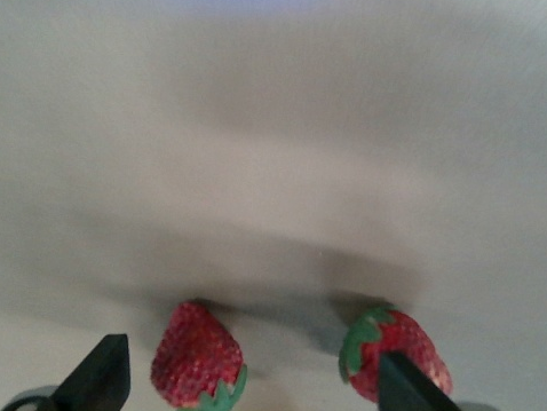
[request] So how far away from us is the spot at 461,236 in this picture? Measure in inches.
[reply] Estimated at 5.6 in.
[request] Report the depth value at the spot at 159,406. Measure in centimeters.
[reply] 19.2 cm or so.
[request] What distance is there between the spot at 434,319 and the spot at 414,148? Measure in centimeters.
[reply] My estimate is 6.7 cm.
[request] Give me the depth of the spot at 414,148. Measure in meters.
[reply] It's roughly 0.131 m from the lens.
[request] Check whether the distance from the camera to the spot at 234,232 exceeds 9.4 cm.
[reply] yes
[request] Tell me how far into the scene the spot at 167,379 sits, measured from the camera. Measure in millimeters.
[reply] 143 mm.
